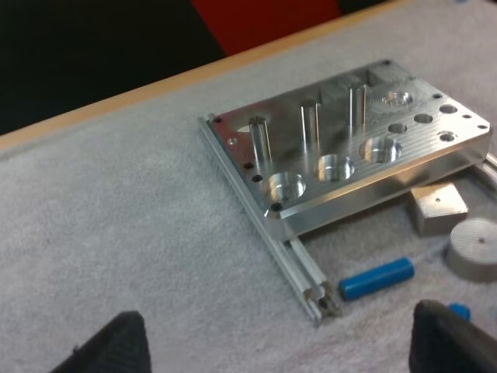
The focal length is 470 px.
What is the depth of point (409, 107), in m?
0.51
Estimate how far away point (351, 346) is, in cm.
37.8
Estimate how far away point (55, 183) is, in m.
0.59
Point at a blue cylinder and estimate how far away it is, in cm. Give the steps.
Position in the image: (397, 271)
Edge pixels: (340, 292), (413, 265)
Size in the image = √((413 − 340)² + (292 − 265)²) = 78 px
Physical size ≈ 6.7 cm
Distance = focal length × physical size / size in the image = 470 × 6.7 / 78 = 40.4 cm
